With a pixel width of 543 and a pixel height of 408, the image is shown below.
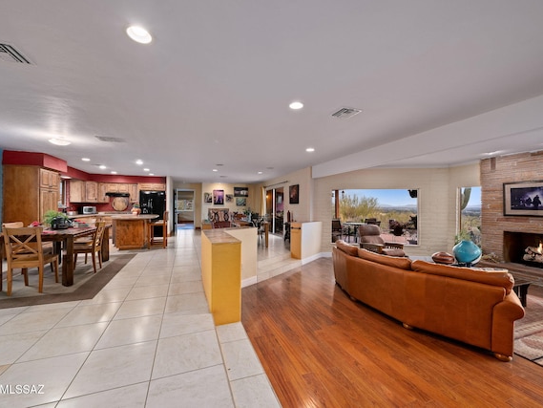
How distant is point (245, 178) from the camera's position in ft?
32.7

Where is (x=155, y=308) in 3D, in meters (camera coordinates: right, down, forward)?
(-1.42, 1.27, 2.76)

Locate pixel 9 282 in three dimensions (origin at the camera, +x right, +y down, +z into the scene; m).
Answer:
(-3.55, 1.06, 3.01)

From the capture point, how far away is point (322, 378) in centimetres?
206

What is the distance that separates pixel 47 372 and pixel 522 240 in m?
7.92

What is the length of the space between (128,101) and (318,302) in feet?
12.5

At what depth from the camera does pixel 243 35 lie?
5.15 ft

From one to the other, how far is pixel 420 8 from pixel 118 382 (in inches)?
123

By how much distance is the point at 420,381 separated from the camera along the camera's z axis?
2054 millimetres

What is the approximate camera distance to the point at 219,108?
9.04 feet

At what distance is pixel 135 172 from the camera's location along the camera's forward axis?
8.37 m

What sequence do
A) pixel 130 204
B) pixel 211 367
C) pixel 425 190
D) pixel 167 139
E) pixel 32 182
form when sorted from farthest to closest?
pixel 130 204
pixel 425 190
pixel 32 182
pixel 167 139
pixel 211 367

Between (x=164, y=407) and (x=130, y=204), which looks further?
(x=130, y=204)

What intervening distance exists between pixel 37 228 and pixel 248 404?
12.0 feet

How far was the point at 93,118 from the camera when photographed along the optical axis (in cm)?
308

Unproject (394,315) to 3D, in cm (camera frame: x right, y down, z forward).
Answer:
(162, 147, 307)

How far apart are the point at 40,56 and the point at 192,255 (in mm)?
4661

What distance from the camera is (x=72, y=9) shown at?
131 centimetres

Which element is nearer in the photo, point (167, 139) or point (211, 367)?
point (211, 367)

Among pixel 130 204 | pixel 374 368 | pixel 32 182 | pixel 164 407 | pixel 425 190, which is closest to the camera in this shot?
pixel 164 407

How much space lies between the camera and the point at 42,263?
322cm

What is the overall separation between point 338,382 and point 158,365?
152 cm

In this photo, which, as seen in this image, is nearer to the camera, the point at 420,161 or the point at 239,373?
the point at 239,373
